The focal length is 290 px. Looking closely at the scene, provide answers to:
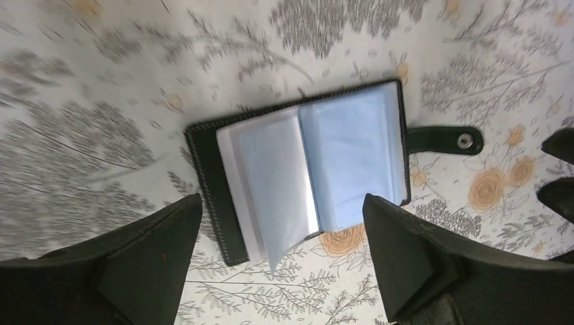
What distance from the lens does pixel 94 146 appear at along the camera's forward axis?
6.94 inches

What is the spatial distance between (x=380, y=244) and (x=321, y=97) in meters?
0.11

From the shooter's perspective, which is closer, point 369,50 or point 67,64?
point 67,64

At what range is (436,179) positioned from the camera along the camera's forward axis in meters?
0.25

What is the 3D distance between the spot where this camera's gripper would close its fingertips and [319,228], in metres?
0.08

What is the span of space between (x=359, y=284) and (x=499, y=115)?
19.1 cm

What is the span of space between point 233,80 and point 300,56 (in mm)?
48

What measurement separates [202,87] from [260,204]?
3.30 inches

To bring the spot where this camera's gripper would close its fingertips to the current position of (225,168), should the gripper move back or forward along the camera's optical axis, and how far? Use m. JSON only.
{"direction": "forward", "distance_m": 0.040}

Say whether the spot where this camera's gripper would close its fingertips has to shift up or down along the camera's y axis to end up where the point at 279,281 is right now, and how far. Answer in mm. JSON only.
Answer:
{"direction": "down", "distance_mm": 74}

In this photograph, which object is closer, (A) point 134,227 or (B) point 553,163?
(A) point 134,227

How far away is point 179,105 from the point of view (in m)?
0.18

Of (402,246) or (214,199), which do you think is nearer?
(402,246)

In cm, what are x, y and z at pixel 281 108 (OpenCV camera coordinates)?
(-0.4, -3.8, 19.5)

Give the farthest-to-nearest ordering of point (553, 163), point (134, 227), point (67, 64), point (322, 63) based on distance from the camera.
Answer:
point (553, 163) > point (322, 63) > point (67, 64) > point (134, 227)

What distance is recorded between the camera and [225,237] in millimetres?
205

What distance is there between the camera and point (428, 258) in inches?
3.26

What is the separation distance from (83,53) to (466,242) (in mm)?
206

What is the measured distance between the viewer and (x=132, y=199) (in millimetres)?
189

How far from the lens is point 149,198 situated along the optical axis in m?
0.19

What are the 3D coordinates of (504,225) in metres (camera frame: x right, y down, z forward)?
(0.214, 0.059, 0.285)

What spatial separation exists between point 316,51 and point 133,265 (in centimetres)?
16.9

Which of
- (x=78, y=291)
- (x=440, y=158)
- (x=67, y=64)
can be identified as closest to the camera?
(x=78, y=291)

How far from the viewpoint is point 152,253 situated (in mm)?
94

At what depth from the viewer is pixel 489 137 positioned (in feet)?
0.83

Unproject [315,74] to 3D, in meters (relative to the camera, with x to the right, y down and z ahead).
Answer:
(0.019, -0.063, 0.201)

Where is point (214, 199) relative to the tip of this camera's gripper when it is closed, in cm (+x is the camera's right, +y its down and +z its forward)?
(-4.8, 0.4, 4.9)
